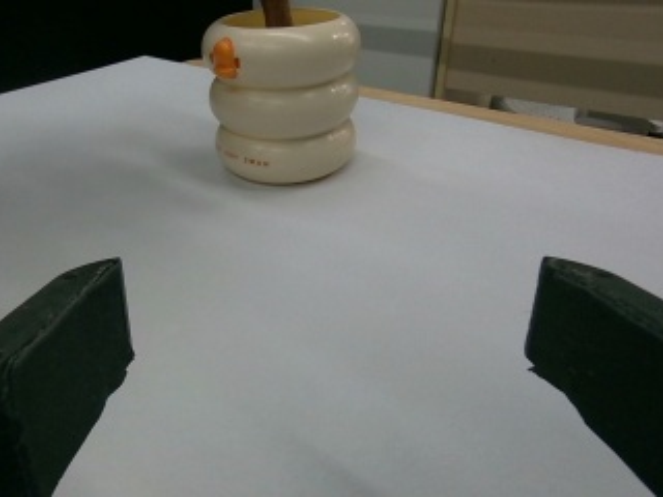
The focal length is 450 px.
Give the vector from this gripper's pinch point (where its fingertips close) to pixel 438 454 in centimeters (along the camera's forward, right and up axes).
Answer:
(4.3, 3.8, -6.3)

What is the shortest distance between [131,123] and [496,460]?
404mm

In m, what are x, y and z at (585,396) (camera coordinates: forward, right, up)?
(0.086, 0.046, -0.027)

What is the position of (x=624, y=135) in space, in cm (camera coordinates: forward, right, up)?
(43.6, 26.7, 10.3)

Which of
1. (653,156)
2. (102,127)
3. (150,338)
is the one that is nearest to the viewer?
(150,338)

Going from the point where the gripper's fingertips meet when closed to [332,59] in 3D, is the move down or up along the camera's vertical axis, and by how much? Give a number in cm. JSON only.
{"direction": "up", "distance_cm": 12.0}

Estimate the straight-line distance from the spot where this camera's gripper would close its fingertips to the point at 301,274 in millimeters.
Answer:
122

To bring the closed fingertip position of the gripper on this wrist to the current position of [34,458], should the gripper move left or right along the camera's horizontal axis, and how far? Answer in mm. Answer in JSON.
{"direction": "left", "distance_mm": 39}

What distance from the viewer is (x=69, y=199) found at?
29.2 cm

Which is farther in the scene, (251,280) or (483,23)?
(483,23)

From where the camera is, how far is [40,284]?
22.1 cm

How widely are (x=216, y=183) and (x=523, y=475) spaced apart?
0.247 meters

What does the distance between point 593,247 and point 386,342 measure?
138 millimetres

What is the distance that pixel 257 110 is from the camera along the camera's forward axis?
0.275 m

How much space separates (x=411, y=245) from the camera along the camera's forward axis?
0.839ft

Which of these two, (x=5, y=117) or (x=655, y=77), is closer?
(x=5, y=117)

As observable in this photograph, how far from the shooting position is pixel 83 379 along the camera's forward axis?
0.071m

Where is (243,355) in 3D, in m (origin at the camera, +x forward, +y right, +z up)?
(0.188, -0.037, -0.045)

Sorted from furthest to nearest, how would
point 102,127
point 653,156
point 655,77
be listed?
point 655,77
point 102,127
point 653,156

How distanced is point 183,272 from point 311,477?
5.02 inches

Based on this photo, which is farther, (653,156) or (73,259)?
(653,156)

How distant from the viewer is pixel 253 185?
31.1 cm

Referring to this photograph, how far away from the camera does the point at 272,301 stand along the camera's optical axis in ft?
0.709

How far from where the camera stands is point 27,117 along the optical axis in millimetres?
427

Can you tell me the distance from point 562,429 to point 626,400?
4.03 inches

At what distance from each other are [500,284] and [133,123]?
1.164 feet

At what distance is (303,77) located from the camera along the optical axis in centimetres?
26.8
